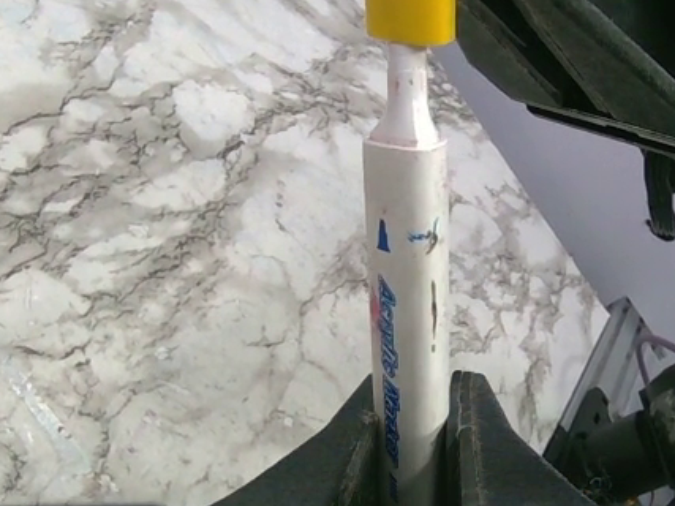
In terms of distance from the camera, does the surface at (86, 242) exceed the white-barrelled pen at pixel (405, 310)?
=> yes
